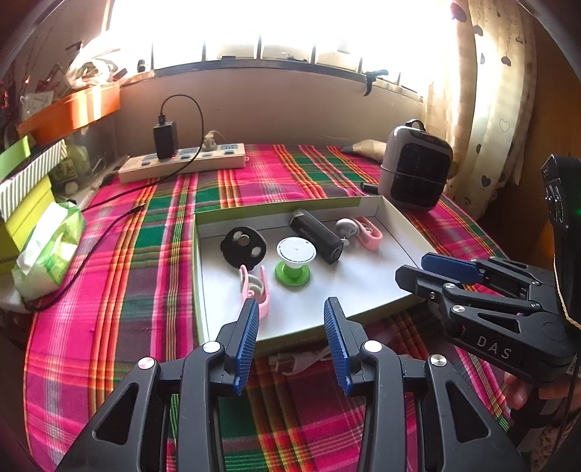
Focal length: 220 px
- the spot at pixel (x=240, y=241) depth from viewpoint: 20 cm
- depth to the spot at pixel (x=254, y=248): 21 cm
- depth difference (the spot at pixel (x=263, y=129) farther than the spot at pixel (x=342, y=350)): 45 cm
